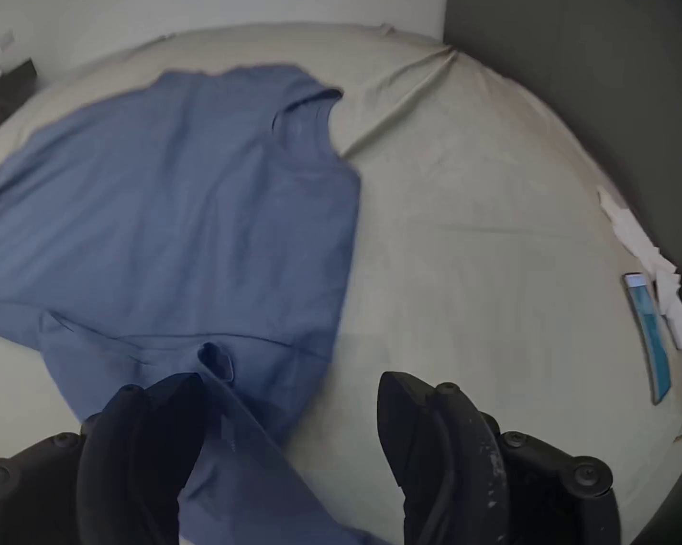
Input: i need the depth for the surface at [515, 260]
Output: That's 201 mm.
Input: i need the depth for the surface at [60, 325]
Output: That's 153 mm.
Input: i need the depth for the surface at [426, 298]
Output: That's 172 mm.
Input: i need the depth for the surface at [110, 118]
Output: That's 253 mm.
Input: i need the depth for the surface at [466, 196]
Output: That's 234 mm.
